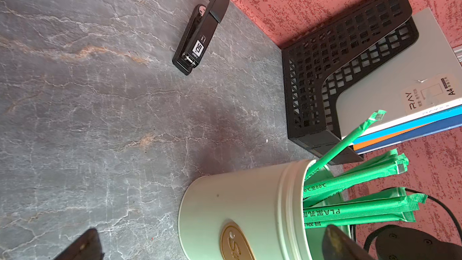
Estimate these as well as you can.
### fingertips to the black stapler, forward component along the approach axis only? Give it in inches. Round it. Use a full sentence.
In the pointing direction, the distance still to close between the jaws and the black stapler is 12 in.

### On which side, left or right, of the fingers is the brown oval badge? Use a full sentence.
With respect to the fingers, the brown oval badge is located on the right.

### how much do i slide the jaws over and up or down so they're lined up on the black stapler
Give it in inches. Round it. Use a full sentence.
Centering the claw on the black stapler means moving it 0 in left and 2 in up.

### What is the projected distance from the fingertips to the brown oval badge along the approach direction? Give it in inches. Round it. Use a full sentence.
Projected onto the approach axis, the distance from the fingertips to the brown oval badge comes to 3 in.

